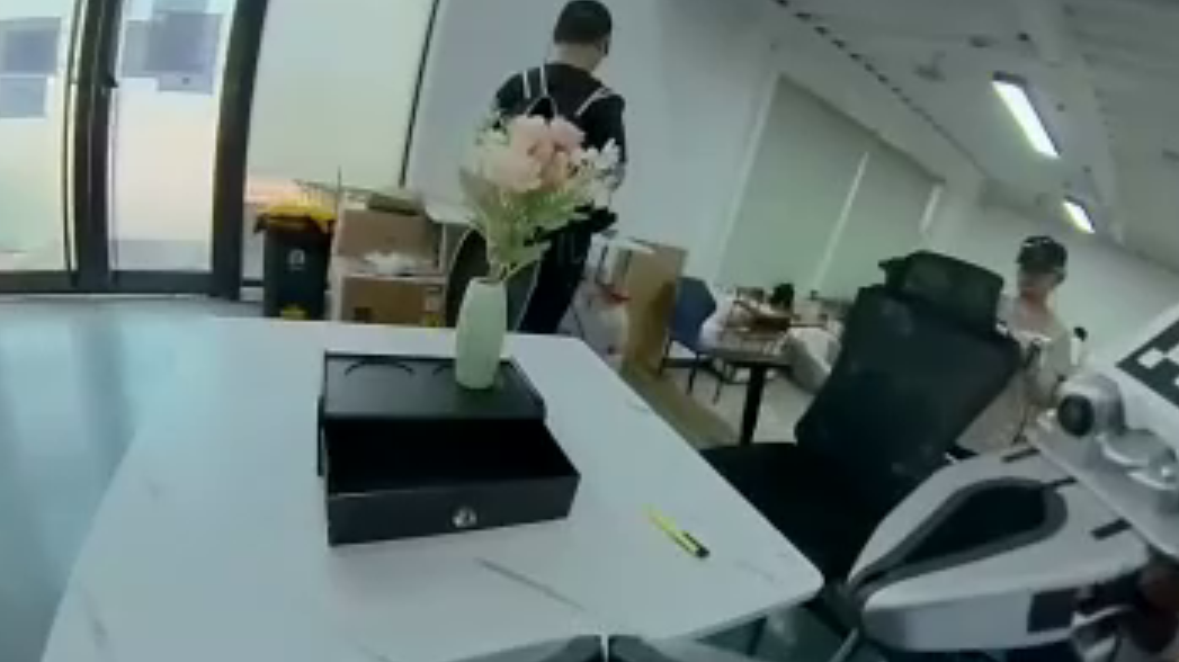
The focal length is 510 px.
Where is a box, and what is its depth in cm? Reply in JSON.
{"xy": [444, 454], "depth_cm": 53.4}
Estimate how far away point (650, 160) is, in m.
3.216
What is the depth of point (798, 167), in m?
3.893
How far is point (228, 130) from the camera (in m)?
2.152
